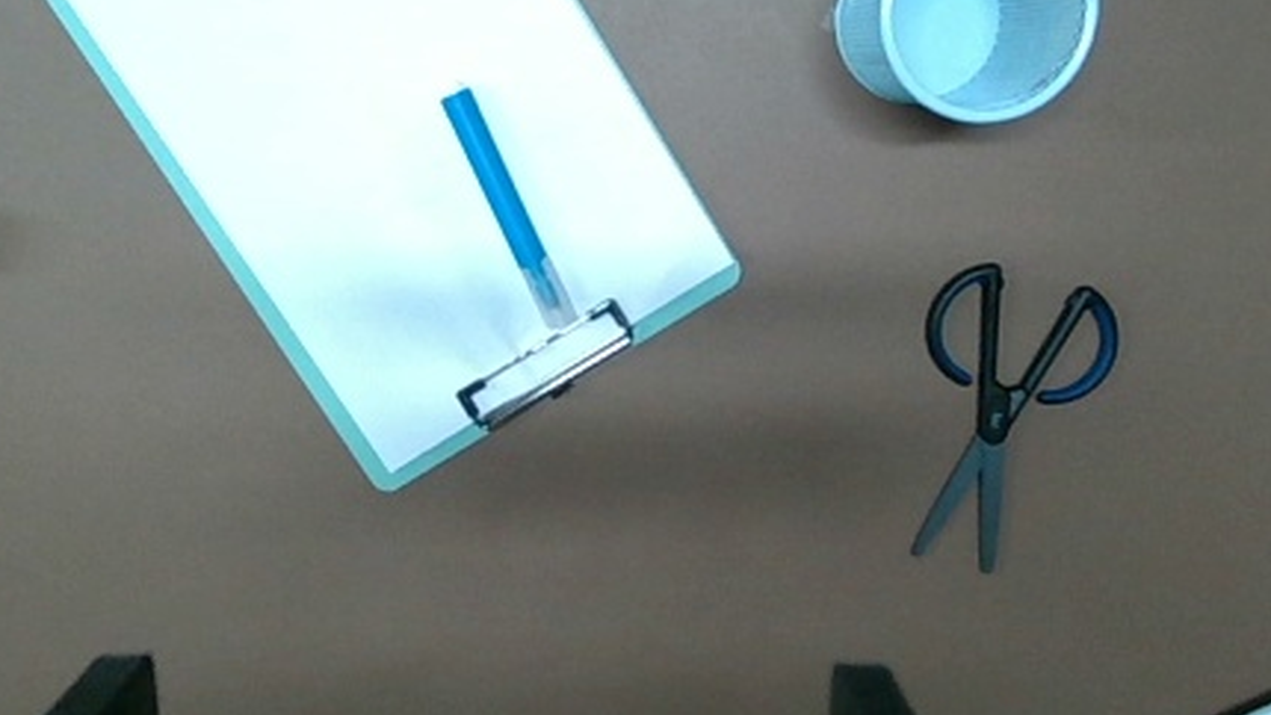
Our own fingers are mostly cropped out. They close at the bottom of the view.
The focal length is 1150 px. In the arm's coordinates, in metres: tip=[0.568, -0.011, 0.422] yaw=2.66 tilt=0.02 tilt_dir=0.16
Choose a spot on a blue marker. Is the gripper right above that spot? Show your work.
Blue marker: at (503, 199)
Spot straight below the gripper: (565, 288)
Offset right in the image: about -0.030 m
Offset up in the image: about 0.046 m
Image right, in the arm's axes = (cos(yaw), sin(yaw)) = (cos(2.66), sin(2.66)) = (-0.886, 0.463)
Image up, in the arm's axes = (-sin(yaw), cos(yaw)) = (-0.463, -0.886)
Move = offset right * image right + offset up * image up = -0.030 * (-0.886, 0.463) + 0.046 * (-0.463, -0.886) = (0.005, -0.055) m
Target = tip + move = (0.568, -0.011) + (0.005, -0.055) = (0.573, -0.066) m
Distance to move = sqrt(0.005^2 + (-0.055)^2) = 0.055 m
Lined up (within 0.02 m)? 0.055 >= 0.02, so no
